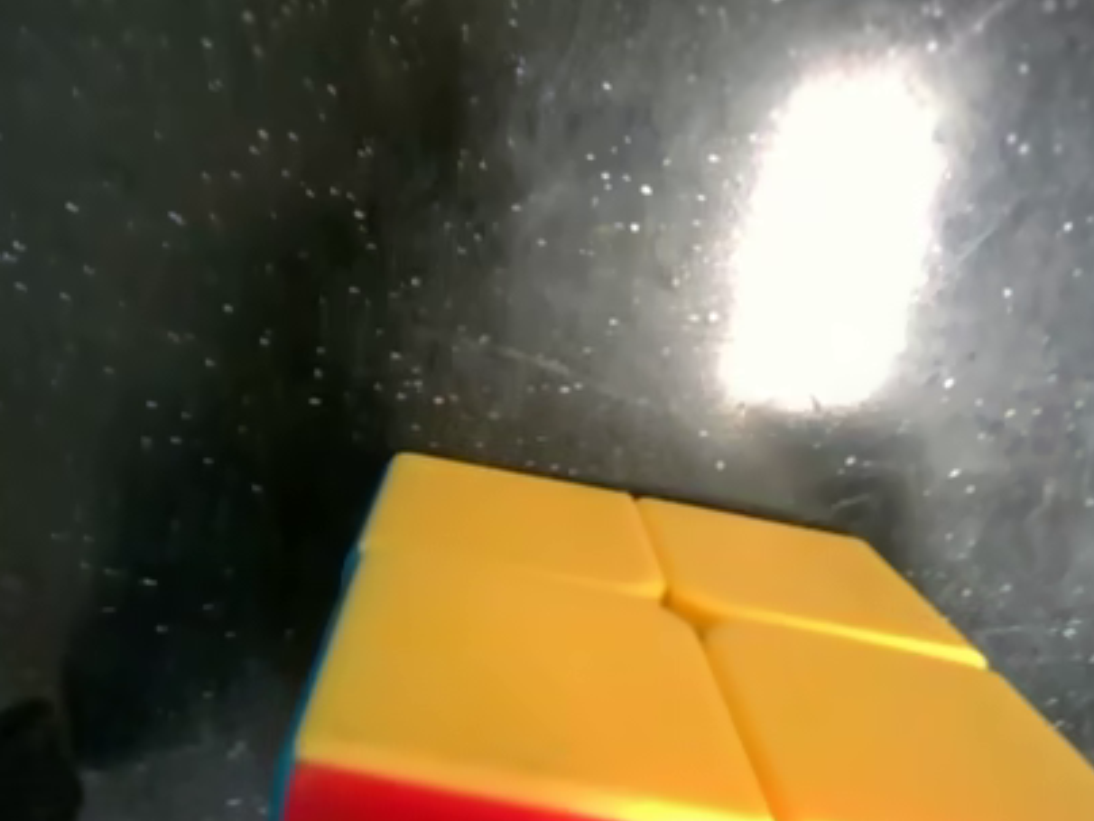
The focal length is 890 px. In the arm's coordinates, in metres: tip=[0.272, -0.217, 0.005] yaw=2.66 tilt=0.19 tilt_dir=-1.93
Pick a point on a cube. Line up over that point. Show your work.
Cube: pixel (672, 730)
Spot straight below the gripper: (483, 714)
Error right in the image ≈ 0.013 m
Error up in the image ≈ 0.026 m
Image right, in the arm's axes = (cos(yaw), sin(yaw)) = (cos(2.66), sin(2.66)) = (-0.886, 0.463)
Image up, in the arm's axes = (-sin(yaw), cos(yaw)) = (-0.463, -0.886)
Move = error right × image right + error up × image up = 0.013 × (-0.886, 0.463) + 0.026 × (-0.463, -0.886) = (-0.024, -0.017) m
Target = tip + move = (0.272, -0.217) + (-0.024, -0.017) = (0.248, -0.234) m
Length of the move = √((-0.024)² + (-0.017)²) = 0.029 m
Lined up already (within 0.02 m)? 0.029 ≥ 0.02, so no
